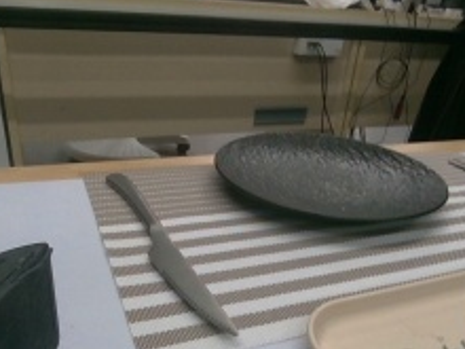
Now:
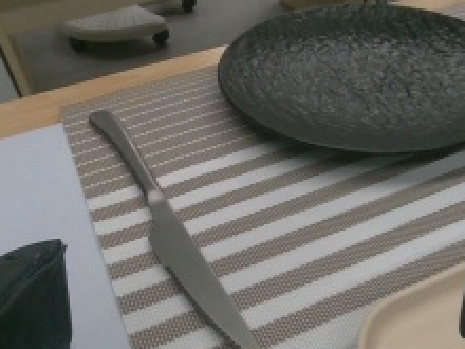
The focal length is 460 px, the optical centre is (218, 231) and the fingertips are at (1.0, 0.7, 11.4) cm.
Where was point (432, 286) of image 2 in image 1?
[368, 299]
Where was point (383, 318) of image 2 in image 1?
[328, 315]
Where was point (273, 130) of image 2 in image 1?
[256, 195]
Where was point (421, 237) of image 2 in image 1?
[363, 279]
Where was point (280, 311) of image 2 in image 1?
[249, 309]
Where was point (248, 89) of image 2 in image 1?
[238, 172]
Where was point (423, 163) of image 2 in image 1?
[368, 236]
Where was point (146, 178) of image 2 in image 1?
[149, 217]
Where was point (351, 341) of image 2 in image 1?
[304, 332]
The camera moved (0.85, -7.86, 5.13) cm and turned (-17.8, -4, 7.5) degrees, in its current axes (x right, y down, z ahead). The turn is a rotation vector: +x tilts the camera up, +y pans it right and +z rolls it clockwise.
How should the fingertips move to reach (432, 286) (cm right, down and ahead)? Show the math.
Same point in image 1: (368, 299)
Lens distortion: small
Without the rotation = (368, 299) rotated by (17.8, 4, -7.5) degrees = (405, 132)
Parallax in y = 132 − 286 = -154 px
Pixels from centre = 132 − 231 = -99 px
Depth = (focal length × move down − pixels from centre × move ahead) / parallax = (460 × (-7.86) − (-99) × 5.13) / (-154) = (-3615.6 − (-507.87)) / (-154) = -3107.73 / (-154) = 20.2 cm
Right of the camera = (x − centre x) × depth / focal length = (432 − 218) × 20.2 / 460 = 9.4 cm
Down from the camera = (y − centre y) × depth / focal length = (286 − 231) × 20.2 / 460 = 2.4 cm
Offset = (right, down, depth) − fingertips = (9.4, 2.4, 20.2) − (1.0, 0.7, 11.4) = (8.4, 1.7, 8.8) cm
Between the fingers? no
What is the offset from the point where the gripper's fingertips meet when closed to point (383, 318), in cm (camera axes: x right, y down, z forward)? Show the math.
Same point in image 1: (328, 315)
Lens distortion: small
Without the rotation = (328, 315) rotated by (17.8, 4, -7.5) degrees = (363, 154)
Parallax in y = 154 − 318 = -164 px
Pixels from centre = 154 − 231 = -77 px
Depth = (focal length × move down − pixels from centre × move ahead) / parallax = (460 × (-7.86) − (-77) × 5.13) / (-164) = (-3615.6 − (-395.01)) / (-164) = -3220.59 / (-164) = 19.6 cm
Right of the camera = (x − centre x) × depth / focal length = (383 − 218) × 19.6 / 460 = 7.0 cm
Down from the camera = (y − centre y) × depth / focal length = (318 − 231) × 19.6 / 460 = 3.7 cm
Offset = (right, down, depth) − fingertips = (7.0, 3.7, 19.6) − (1.0, 0.7, 11.4) = (6.0, 3.0, 8.2) cm
Between the fingers? no
